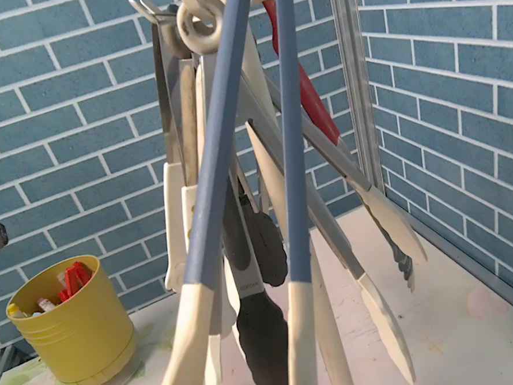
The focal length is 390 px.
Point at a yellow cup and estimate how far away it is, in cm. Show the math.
Pixel: (81, 337)
Edge pixels: (40, 272), (119, 372)
Span in pixels = √((119 - 40)² + (372 - 272)²) = 127 px
Real span ≈ 17.5 cm
Distance from the camera = focal length × real span / span in pixels = 390 × 17.5 / 127 = 53.7 cm
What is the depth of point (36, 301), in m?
0.54
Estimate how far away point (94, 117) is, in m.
0.62
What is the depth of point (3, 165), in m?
0.60
